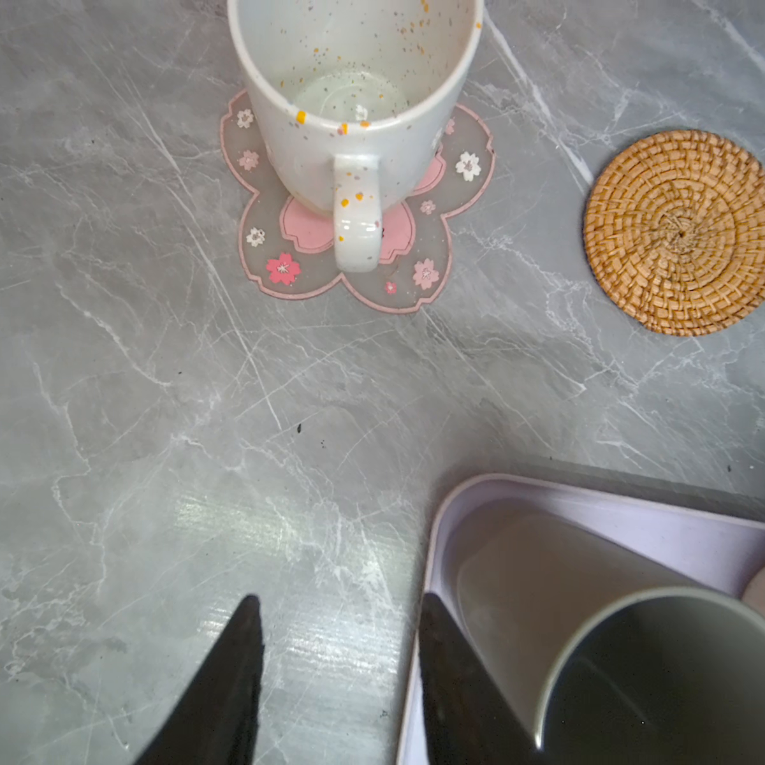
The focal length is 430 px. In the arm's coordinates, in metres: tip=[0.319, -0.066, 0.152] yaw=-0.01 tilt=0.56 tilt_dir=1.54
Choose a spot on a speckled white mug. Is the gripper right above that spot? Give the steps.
Speckled white mug: pixel (354, 70)
Spot straight below the gripper: (334, 500)
Offset right in the picture ~ 0.012 m
Offset up in the picture ~ 0.218 m
Picture right, in the arm's axes = (cos(yaw), sin(yaw)) = (cos(-0.01), sin(-0.01)) = (1.000, -0.010)
Picture up, in the arm's axes = (-sin(yaw), cos(yaw)) = (0.010, 1.000)
Move = offset right * picture right + offset up * picture up = 0.012 * (1.000, -0.010) + 0.218 * (0.010, 1.000) = (0.014, 0.218) m
New position = tip + move = (0.319, -0.066) + (0.014, 0.218) = (0.333, 0.152) m
Length of the move = sqrt(0.014**2 + 0.218**2) = 0.218 m
Lined up (within 0.02 m)? 0.218 >= 0.02, so no
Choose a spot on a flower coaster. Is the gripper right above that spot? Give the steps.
Flower coaster: pixel (286, 234)
Spot straight below the gripper: (334, 500)
Offset right in the picture ~ -0.026 m
Offset up in the picture ~ 0.139 m
Picture right, in the arm's axes = (cos(yaw), sin(yaw)) = (cos(-0.01), sin(-0.01)) = (1.000, -0.010)
Picture up, in the arm's axes = (-sin(yaw), cos(yaw)) = (0.010, 1.000)
Move = offset right * picture right + offset up * picture up = -0.026 * (1.000, -0.010) + 0.139 * (0.010, 1.000) = (-0.025, 0.139) m
New position = tip + move = (0.319, -0.066) + (-0.025, 0.139) = (0.294, 0.073) m
Length of the move = sqrt((-0.025)**2 + 0.139**2) = 0.141 m
Lined up (within 0.02 m)? 0.141 >= 0.02, so no
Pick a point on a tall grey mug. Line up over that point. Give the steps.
Tall grey mug: pixel (639, 670)
Spot straight below the gripper: (334, 500)
Offset right in the picture ~ 0.126 m
Offset up in the picture ~ -0.057 m
Picture right, in the arm's axes = (cos(yaw), sin(yaw)) = (cos(-0.01), sin(-0.01)) = (1.000, -0.010)
Picture up, in the arm's axes = (-sin(yaw), cos(yaw)) = (0.010, 1.000)
Move = offset right * picture right + offset up * picture up = 0.126 * (1.000, -0.010) + (-0.057) * (0.010, 1.000) = (0.125, -0.058) m
New position = tip + move = (0.319, -0.066) + (0.125, -0.058) = (0.444, -0.124) m
Length of the move = sqrt(0.125**2 + (-0.058)**2) = 0.138 m
Lined up before the move (within 0.02 m)? 0.138 >= 0.02, so no
